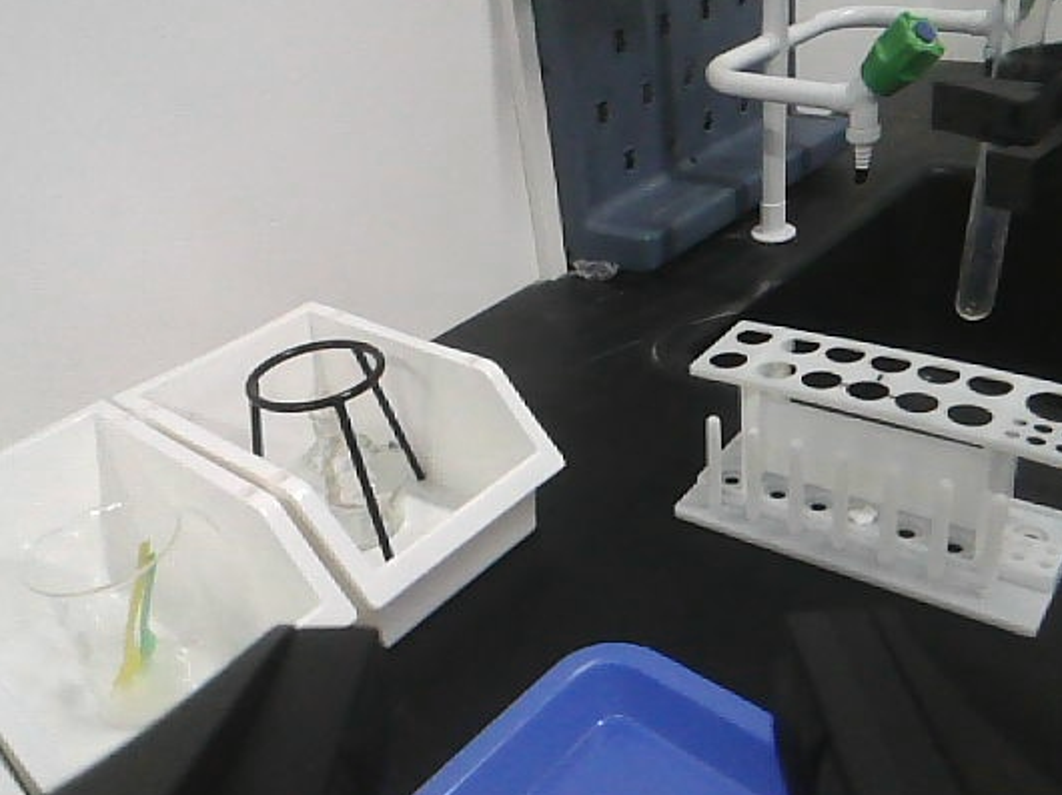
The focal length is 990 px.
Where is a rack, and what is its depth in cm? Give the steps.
Location: (898, 421)
Endpoints: (857, 575), (908, 353)
Size in the image = √((908 − 857)² + (575 − 353)²) = 228 px
Real size ≈ 13.5 cm
Distance = focal length × real size ÷ size in the image = 990 × 13.5 ÷ 228 = 58.6 cm
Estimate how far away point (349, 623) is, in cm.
50.0
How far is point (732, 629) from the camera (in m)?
0.556
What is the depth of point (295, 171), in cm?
74.3
